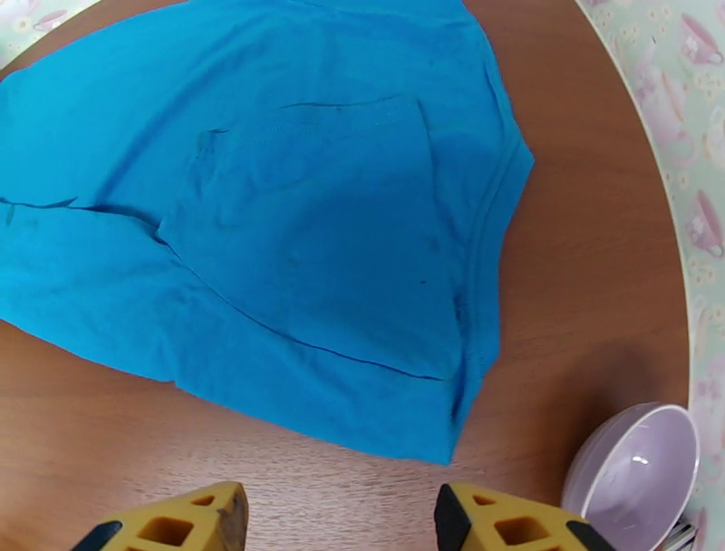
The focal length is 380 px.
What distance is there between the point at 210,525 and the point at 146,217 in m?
0.226

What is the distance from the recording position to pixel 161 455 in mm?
219

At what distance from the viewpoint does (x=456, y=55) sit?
0.236 m

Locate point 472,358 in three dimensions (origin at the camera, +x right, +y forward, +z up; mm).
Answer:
(69, 211, -32)

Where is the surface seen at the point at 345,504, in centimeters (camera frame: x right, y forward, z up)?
(-0.4, 21.4, -12.6)

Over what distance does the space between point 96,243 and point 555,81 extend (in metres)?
0.379

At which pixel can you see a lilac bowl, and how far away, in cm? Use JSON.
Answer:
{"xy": [634, 476], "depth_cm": 19.5}

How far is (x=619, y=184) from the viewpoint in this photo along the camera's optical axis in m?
0.225

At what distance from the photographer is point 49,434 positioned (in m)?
0.222

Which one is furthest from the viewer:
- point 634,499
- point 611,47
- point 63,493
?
point 611,47

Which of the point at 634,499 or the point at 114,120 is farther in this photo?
the point at 114,120

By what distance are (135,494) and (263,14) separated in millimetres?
394

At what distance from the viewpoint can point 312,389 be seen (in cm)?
21.3

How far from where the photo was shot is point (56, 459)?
0.220 m

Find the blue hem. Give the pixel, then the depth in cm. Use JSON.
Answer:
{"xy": [483, 272], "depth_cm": 21.9}

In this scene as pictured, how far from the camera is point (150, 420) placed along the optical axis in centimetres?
22.1

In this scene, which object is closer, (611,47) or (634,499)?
(634,499)

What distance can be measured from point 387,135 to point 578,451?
0.781 feet

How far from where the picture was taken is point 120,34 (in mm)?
252
